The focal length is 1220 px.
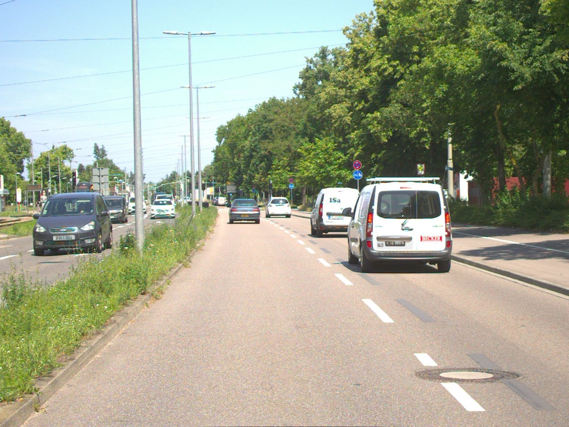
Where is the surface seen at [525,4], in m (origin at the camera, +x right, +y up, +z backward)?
(7.64, 6.60, -38.61)

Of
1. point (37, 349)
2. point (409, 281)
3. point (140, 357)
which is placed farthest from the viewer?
point (409, 281)

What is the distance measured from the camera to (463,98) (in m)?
48.5

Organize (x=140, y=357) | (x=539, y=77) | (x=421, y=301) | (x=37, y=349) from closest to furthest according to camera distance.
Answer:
(x=37, y=349)
(x=140, y=357)
(x=421, y=301)
(x=539, y=77)

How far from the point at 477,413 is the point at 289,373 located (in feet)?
7.58

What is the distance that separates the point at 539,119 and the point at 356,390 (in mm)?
33816

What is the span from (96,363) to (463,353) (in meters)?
3.53

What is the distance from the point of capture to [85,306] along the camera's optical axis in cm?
1394

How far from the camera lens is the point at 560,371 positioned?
10.5m

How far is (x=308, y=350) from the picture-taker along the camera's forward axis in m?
11.9

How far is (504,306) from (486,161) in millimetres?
37801

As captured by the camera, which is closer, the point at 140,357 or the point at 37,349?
the point at 37,349

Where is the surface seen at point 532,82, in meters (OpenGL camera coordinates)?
(7.33, 3.86, -35.98)

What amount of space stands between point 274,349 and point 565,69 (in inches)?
1022

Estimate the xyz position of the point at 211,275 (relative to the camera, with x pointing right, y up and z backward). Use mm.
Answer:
(-1399, -1174, -23373)

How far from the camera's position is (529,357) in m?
11.4

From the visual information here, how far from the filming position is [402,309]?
16104 mm

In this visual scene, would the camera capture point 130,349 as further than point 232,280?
No

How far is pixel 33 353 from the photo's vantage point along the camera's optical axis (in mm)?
10142

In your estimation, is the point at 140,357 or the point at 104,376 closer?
the point at 104,376

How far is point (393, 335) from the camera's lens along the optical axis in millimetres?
13290

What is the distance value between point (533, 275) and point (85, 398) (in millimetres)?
13901

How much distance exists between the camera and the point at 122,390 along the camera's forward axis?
374 inches
